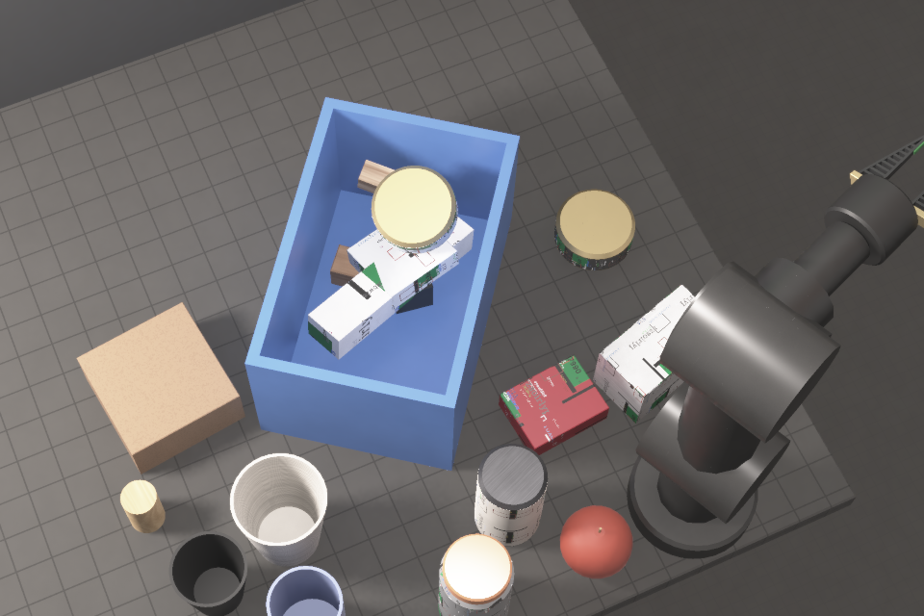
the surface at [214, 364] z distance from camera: 1.7 metres
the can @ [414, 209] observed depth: 1.7 metres
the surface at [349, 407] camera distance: 1.6 metres
